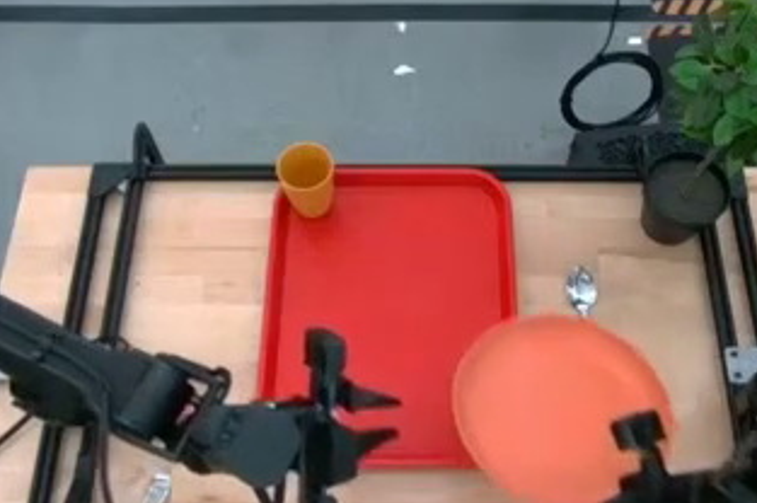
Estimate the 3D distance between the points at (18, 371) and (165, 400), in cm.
30.6
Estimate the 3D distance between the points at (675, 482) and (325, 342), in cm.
33.5
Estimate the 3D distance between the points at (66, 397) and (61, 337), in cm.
31.3
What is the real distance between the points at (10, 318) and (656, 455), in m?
0.592
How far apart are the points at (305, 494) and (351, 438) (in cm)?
10.9
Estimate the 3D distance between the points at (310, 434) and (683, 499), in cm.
33.2
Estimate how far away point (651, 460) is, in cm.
73.5
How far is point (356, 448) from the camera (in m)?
0.661
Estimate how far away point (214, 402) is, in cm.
63.5
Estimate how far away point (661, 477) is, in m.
0.696
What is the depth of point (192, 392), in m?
0.655
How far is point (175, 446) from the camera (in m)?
0.623
